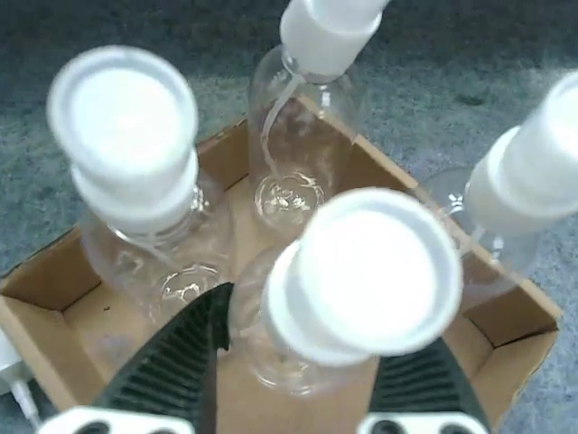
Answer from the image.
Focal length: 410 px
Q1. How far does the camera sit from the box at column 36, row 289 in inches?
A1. roughly 6.1 inches

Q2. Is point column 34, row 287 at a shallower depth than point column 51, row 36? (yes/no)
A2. yes

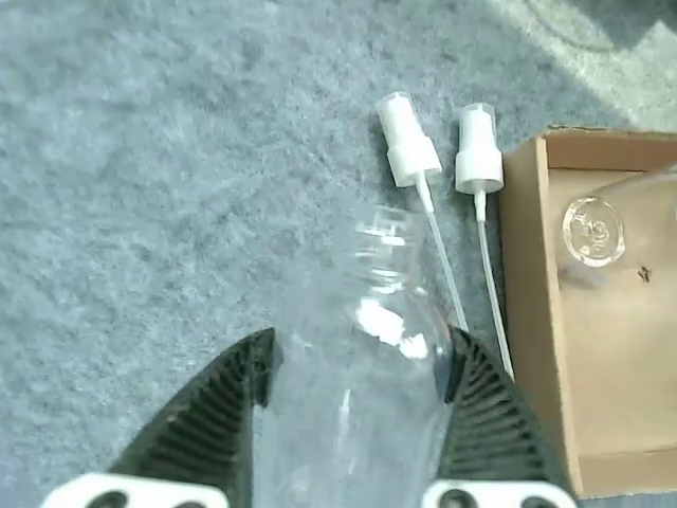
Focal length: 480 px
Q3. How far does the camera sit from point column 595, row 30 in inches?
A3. roughly 10.6 inches

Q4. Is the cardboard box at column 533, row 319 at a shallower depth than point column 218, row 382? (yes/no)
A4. no

